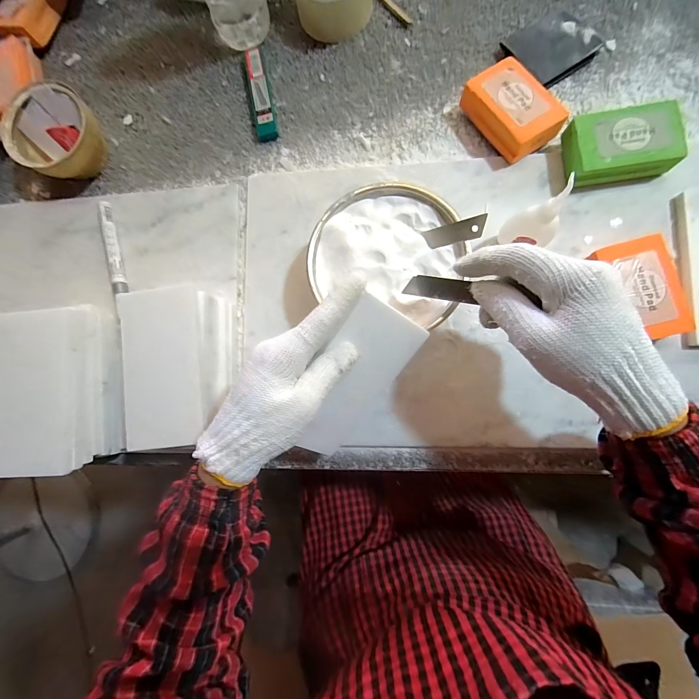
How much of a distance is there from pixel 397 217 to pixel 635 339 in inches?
8.25

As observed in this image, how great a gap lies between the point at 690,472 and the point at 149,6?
2.405ft

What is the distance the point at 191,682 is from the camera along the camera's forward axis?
230 millimetres

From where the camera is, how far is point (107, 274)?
39.1 centimetres

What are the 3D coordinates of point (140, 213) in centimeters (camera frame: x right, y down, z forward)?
(-24.7, -16.0, 39.8)

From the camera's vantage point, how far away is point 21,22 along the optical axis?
0.418 meters

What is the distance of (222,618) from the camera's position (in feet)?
0.808

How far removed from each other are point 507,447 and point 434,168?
305 millimetres

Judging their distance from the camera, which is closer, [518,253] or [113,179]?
[518,253]

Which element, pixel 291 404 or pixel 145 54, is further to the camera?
pixel 145 54

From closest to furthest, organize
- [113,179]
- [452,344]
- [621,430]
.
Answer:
[621,430]
[452,344]
[113,179]

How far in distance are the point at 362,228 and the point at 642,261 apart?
257 mm

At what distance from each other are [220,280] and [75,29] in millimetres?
415

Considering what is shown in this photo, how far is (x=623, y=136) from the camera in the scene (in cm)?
32.3

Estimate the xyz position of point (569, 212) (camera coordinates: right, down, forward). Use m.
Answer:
(0.230, -0.143, 0.352)

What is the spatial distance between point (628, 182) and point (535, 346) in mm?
274

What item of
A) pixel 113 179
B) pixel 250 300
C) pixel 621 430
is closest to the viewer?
pixel 621 430

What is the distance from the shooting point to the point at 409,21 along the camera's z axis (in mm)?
401

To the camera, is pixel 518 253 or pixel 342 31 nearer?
pixel 518 253

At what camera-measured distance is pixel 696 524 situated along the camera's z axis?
0.199 metres

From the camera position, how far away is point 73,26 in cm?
44.8

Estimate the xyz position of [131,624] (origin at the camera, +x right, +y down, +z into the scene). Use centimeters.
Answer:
(-14.4, 18.1, 22.2)

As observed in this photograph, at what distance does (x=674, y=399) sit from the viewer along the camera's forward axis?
19.2 cm
